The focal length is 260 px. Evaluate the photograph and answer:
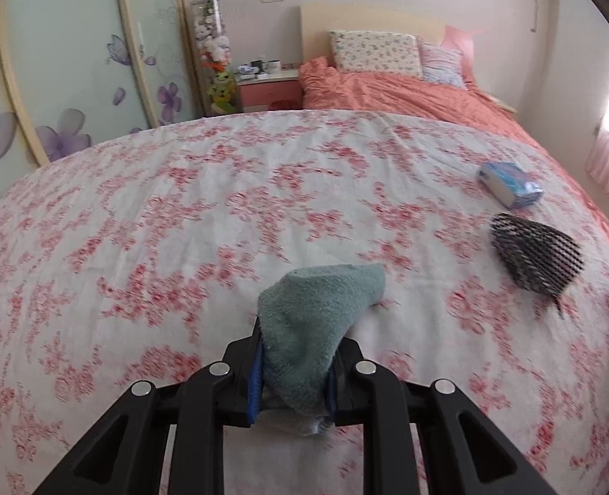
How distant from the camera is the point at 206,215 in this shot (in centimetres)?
18.5

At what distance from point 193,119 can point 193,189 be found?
2.029 metres

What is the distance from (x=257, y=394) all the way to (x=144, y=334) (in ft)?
0.301

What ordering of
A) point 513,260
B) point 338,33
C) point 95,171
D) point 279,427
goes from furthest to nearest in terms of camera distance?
1. point 338,33
2. point 95,171
3. point 513,260
4. point 279,427

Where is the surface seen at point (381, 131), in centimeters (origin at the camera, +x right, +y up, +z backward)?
(9.0, 13.4, -27.4)

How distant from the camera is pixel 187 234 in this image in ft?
0.564

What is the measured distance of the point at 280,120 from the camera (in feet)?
0.983

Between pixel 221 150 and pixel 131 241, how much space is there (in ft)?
0.440

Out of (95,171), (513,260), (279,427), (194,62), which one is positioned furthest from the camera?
(194,62)

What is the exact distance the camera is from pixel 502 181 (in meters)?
0.189

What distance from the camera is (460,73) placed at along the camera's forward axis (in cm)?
152.2

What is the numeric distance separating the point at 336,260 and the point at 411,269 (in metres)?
0.047

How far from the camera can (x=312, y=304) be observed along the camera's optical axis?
0.092m

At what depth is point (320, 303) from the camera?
0.301ft

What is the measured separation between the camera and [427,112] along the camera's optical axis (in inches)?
41.98

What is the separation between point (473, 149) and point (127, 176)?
0.414 meters

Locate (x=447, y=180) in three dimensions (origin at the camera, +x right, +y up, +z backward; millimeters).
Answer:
(135, 64, -215)

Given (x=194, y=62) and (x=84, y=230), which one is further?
(x=194, y=62)

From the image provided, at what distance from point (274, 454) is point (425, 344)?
91 millimetres

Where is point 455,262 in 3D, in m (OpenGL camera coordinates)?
(0.101, -0.009, -0.153)

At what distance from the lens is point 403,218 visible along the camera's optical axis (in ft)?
0.589

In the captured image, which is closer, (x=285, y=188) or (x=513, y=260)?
(x=513, y=260)

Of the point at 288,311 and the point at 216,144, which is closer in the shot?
the point at 288,311
